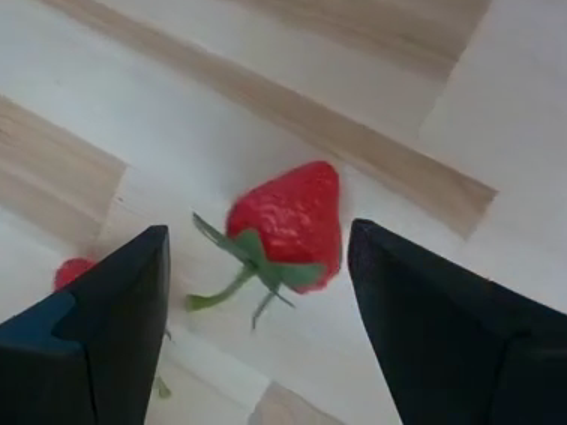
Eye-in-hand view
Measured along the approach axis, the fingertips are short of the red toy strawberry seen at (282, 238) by 0.3in.
